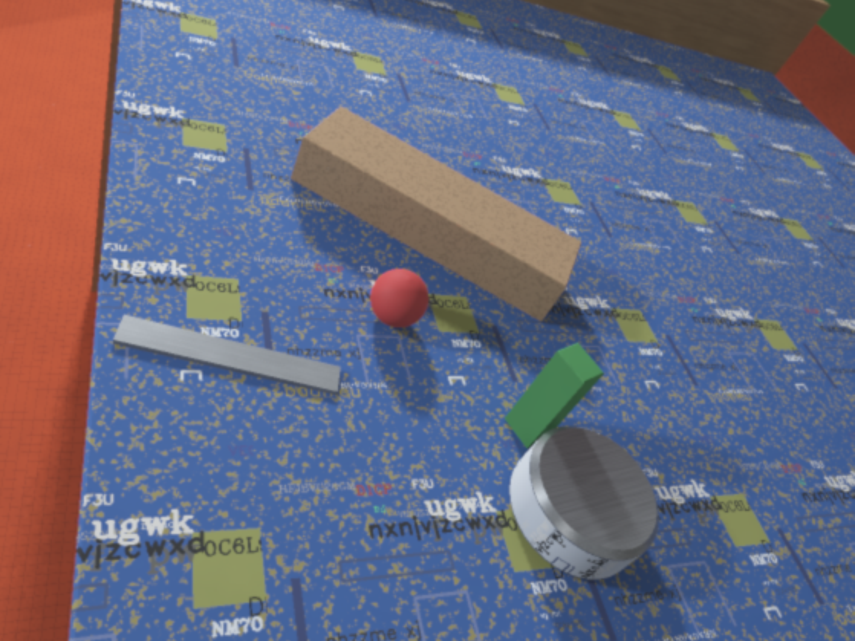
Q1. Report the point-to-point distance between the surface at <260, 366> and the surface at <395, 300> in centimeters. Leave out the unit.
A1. 9.6

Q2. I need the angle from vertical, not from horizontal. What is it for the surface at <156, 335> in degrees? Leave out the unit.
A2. 90

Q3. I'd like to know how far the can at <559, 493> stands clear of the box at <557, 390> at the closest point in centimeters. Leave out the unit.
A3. 0.4

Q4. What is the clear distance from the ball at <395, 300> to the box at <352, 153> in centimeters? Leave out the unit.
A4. 5.9

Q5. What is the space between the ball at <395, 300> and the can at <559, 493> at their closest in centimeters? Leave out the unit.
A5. 11.1

